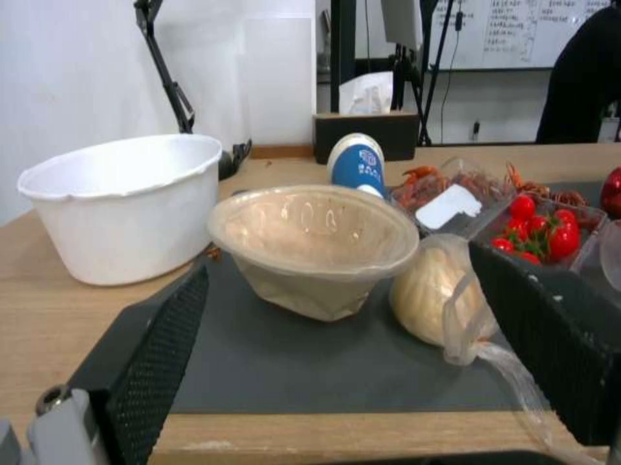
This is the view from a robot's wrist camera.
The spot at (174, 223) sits 353 millimetres from the camera.
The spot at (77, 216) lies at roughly 307 millimetres from the camera.
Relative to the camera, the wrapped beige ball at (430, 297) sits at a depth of 255 millimetres.
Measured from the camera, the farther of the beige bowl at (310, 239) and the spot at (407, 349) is the beige bowl at (310, 239).
